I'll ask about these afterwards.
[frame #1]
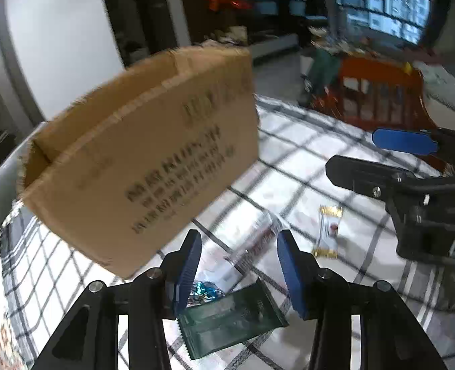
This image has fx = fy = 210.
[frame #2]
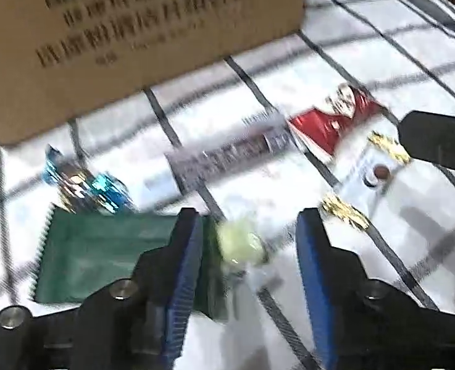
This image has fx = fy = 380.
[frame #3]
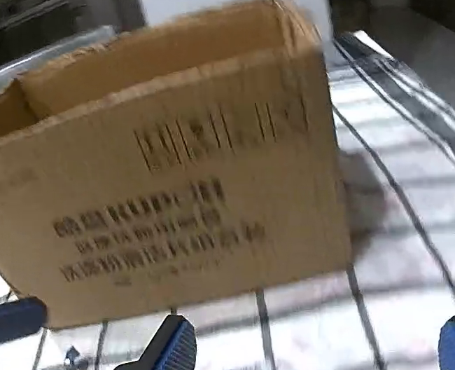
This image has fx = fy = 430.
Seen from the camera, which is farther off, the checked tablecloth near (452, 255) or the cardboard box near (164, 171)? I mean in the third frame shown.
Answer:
the checked tablecloth
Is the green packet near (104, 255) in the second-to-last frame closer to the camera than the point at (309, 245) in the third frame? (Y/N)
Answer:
Y
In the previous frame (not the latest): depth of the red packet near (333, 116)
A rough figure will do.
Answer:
20 cm
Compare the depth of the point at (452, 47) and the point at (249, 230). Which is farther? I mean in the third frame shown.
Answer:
the point at (452, 47)
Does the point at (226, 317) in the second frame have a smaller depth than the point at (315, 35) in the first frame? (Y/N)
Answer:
Y
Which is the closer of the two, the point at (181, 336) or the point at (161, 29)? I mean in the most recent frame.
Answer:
the point at (181, 336)
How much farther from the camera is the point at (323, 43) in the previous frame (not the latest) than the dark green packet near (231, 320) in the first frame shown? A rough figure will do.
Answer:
11 cm
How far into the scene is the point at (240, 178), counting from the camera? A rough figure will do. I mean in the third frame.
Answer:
22 cm
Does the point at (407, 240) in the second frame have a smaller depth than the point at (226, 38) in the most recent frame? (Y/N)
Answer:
Y
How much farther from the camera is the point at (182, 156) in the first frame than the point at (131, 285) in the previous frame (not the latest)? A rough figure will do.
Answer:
9 cm
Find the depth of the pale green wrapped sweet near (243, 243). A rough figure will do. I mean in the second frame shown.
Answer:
17 cm
